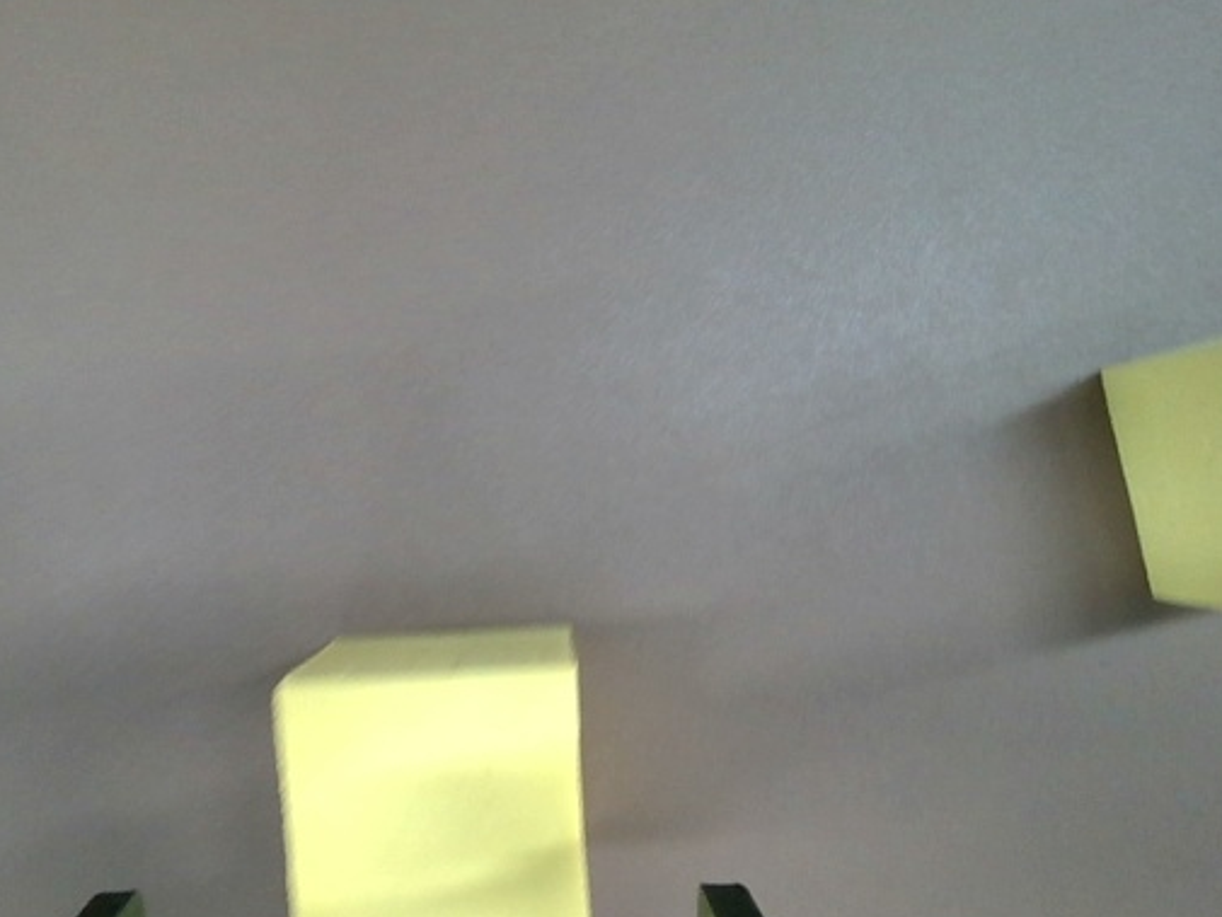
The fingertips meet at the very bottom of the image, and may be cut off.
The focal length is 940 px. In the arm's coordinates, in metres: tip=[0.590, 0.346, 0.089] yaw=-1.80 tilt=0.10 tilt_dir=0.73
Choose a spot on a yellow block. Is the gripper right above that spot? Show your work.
Yellow block: pixel (427, 751)
Spot straight below the gripper: (442, 845)
Error right in the picture ≈ -0.003 m
Error up in the picture ≈ 0.020 m
Picture right, in the arm's axes = (cos(yaw), sin(yaw)) = (cos(-1.80), sin(-1.80)) = (-0.227, -0.974)
Picture up, in the arm's axes = (-sin(yaw), cos(yaw)) = (0.974, -0.227)
Move = error right * picture right + error up * picture up = -0.003 * (-0.227, -0.974) + 0.020 * (0.974, -0.227) = (0.020, -0.002) m
New position = tip + move = (0.590, 0.346) + (0.020, -0.002) = (0.610, 0.344) m
Length of the move = sqrt(0.020^2 + (-0.002)^2) = 0.02010 m
Lined up (within 0.02 m)? 0.02010 >= 0.02, so no
